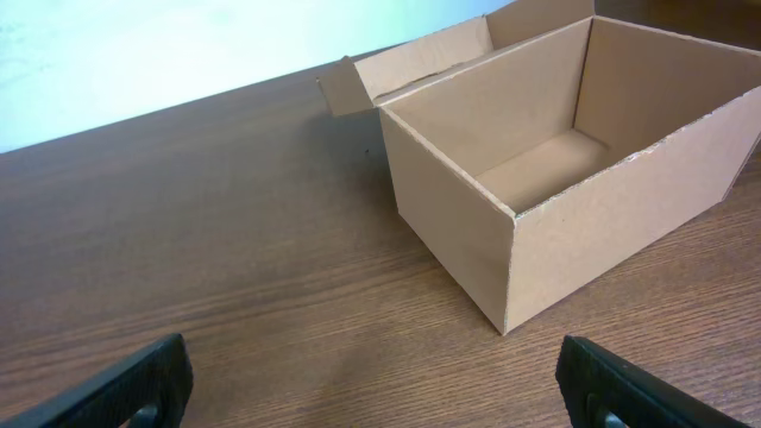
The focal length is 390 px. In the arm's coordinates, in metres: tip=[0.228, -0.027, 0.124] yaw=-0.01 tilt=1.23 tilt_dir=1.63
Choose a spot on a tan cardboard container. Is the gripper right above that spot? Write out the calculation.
Tan cardboard container: pixel (572, 118)
Where the gripper would land: below the image
Error right in the image ≈ 0.160 m
Error up in the image ≈ 0.277 m
Image right, in the arm's axes = (cos(yaw), sin(yaw)) = (cos(-0.01), sin(-0.01)) = (1.000, -0.010)
Image up, in the arm's axes = (-sin(yaw), cos(yaw)) = (0.010, 1.000)
Move = error right * image right + error up * image up = 0.160 * (1.000, -0.010) + 0.277 * (0.010, 1.000) = (0.163, 0.275) m
Goal = tip + move = (0.228, -0.027) + (0.163, 0.275) = (0.391, 0.248) m
Distance to move = sqrt(0.163^2 + 0.275^2) = 0.320 m
Lined up (within 0.02 m)? 0.320 >= 0.02, so no
